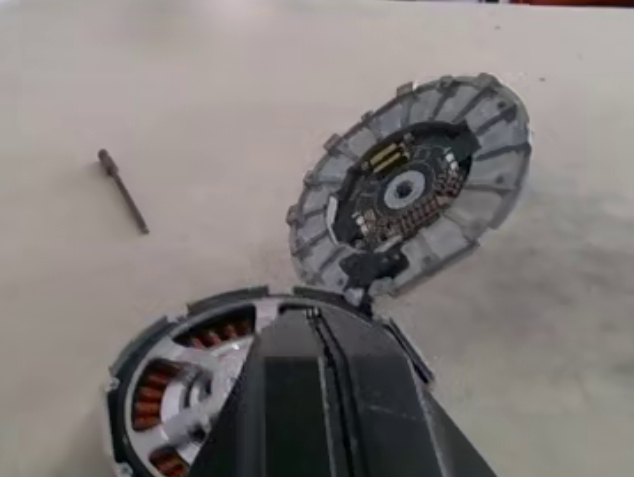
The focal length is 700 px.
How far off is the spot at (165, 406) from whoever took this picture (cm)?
Its depth is about 15.0 centimetres.
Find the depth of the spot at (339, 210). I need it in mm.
182 millimetres, roughly.
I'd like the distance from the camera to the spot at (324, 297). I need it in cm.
The spot at (324, 297) sits about 16.9 centimetres away.
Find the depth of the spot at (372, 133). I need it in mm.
The depth is 183 millimetres.
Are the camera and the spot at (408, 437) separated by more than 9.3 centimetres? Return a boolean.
false
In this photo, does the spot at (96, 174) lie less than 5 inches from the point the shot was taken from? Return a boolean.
false
